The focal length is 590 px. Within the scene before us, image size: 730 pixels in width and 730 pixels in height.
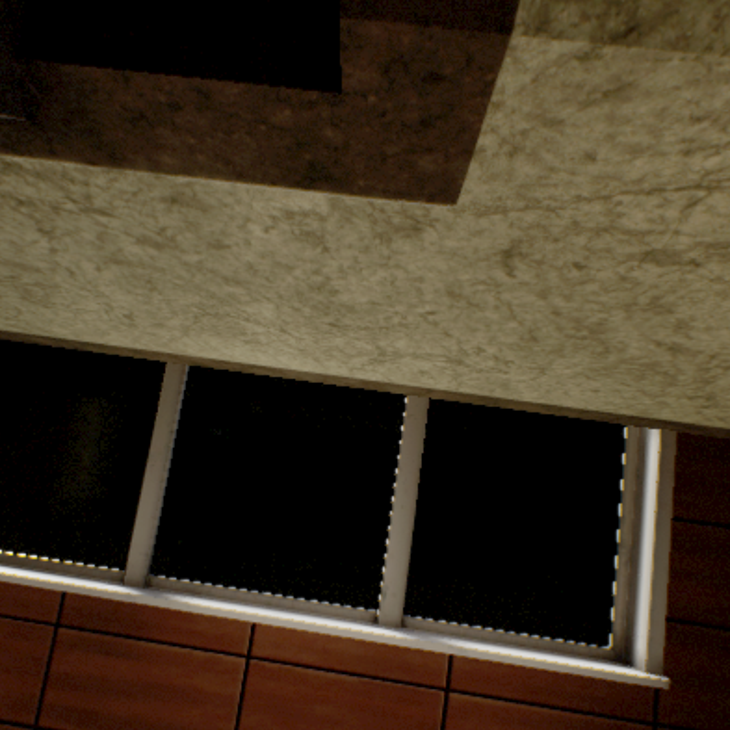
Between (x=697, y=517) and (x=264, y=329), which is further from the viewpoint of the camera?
(x=697, y=517)

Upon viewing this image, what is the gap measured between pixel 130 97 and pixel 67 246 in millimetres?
876

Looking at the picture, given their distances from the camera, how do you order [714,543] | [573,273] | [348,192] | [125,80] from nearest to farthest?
1. [125,80]
2. [348,192]
3. [573,273]
4. [714,543]

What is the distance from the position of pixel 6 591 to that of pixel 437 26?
3.22 m

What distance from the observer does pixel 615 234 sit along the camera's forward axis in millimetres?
1427

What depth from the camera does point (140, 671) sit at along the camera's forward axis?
278cm

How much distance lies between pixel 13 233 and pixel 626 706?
3.29 metres

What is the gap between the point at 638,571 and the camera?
3.07 m

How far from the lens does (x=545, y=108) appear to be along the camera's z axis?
108 cm

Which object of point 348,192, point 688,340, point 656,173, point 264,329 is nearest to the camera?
point 656,173

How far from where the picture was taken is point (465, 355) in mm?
2420

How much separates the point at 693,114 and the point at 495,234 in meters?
0.50

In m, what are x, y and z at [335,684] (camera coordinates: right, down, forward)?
(-0.15, 1.60, 2.80)

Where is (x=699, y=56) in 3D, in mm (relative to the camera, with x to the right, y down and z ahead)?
(477, -436, 943)

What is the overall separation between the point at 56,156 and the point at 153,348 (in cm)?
166

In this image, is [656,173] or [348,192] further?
[348,192]

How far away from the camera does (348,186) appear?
137 centimetres

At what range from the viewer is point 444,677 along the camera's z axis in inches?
111

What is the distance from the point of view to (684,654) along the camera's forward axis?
289 centimetres

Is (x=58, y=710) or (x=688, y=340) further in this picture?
(x=58, y=710)

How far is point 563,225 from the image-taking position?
142 cm

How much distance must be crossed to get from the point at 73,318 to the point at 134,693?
1.86 metres

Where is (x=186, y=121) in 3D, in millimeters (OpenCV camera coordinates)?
(-357, -475, 1218)
